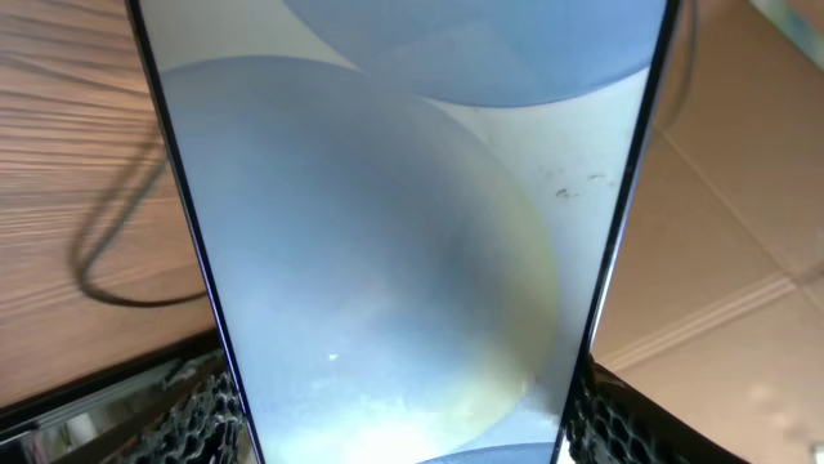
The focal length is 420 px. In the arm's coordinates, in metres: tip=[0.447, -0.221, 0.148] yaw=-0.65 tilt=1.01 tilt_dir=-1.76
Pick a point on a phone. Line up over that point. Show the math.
Phone: at (407, 135)
Going straight down, the gripper lands at: (409, 380)
Error right in the image ≈ 0.023 m
Error up in the image ≈ 0.041 m
Image right, in the arm's axes = (cos(yaw), sin(yaw)) = (cos(-0.65), sin(-0.65)) = (0.796, -0.605)
Image up, in the arm's axes = (-sin(yaw), cos(yaw)) = (0.605, 0.796)
Move = error right × image right + error up × image up = 0.023 × (0.796, -0.605) + 0.041 × (0.605, 0.796) = (0.043, 0.019) m
Target = tip + move = (0.447, -0.221) + (0.043, 0.019) = (0.490, -0.202) m
Distance to move = √(0.043² + 0.019²) = 0.047 m
Lined up before the move (within 0.02 m)? 0.047 ≥ 0.02, so no
